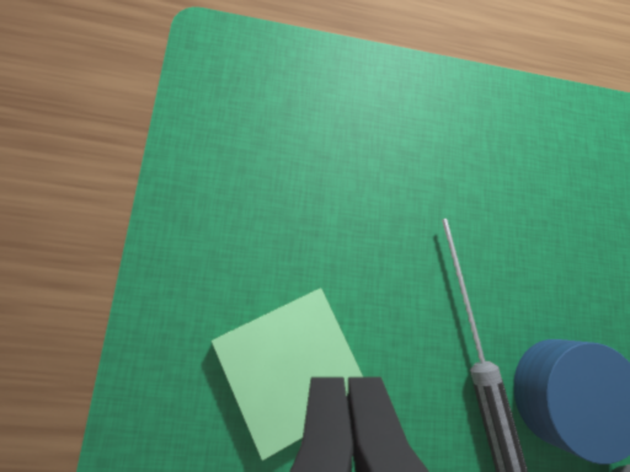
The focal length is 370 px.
So how far away from us is the tile at pixel <283, 366> in this picture (inches)? Number only.
7.4
So how far away from us is the cylinder at pixel <576, 398> in this picture (inches)? Number only.
7.5
So how far away from us is the screwdriver at pixel <491, 393> in this picture (inches)? Number only.
7.7
So how far away from us is the spot at <236, 89> in this picture (inches)? Number only.
8.9
So how far away from us is the spot at <79, 181> in this picture (inches)? Number only.
7.9
